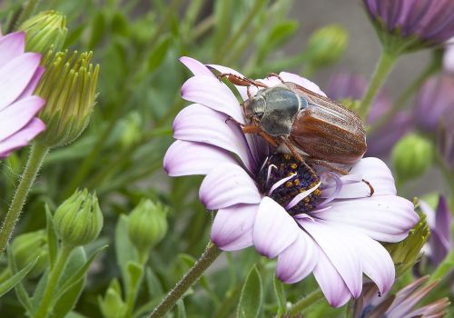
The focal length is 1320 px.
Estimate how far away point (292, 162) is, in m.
0.256
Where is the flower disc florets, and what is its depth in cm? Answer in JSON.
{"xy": [289, 183], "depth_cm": 25.4}
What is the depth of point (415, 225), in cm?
24.5
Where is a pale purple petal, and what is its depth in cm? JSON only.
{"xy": [375, 216], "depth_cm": 24.2}
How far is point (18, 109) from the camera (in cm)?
21.4
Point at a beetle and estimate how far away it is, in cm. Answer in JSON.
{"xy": [303, 123], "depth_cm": 24.7}
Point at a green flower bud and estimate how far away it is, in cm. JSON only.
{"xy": [66, 96], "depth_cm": 22.7}
